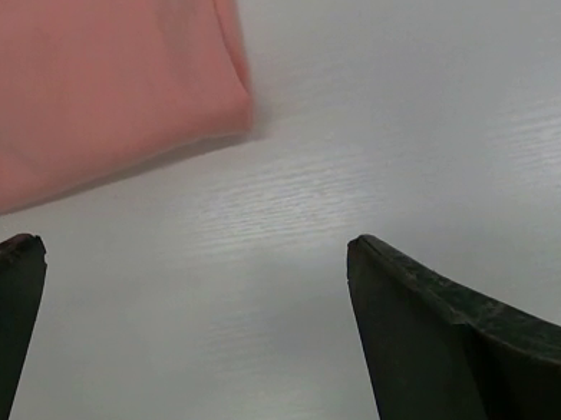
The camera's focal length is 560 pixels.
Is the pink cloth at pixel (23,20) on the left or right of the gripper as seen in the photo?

It's left for the pink cloth at pixel (23,20).

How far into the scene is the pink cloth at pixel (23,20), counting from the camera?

Looks like 29.6cm.

